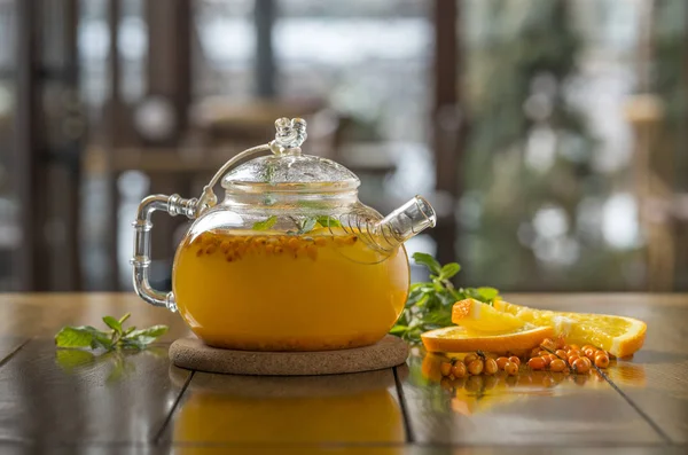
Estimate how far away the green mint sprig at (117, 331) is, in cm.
96.1
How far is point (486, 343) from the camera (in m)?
0.904
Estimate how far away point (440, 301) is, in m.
0.995
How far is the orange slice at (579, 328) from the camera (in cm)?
94.0
